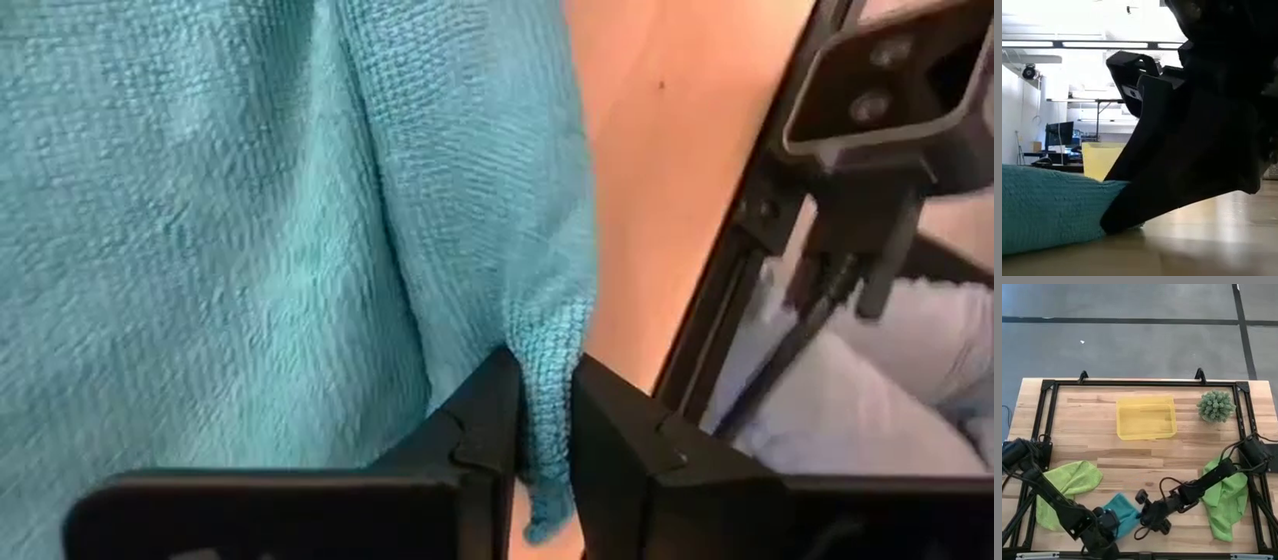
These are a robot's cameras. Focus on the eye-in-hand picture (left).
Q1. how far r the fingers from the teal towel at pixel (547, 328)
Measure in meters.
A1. ~0.018m

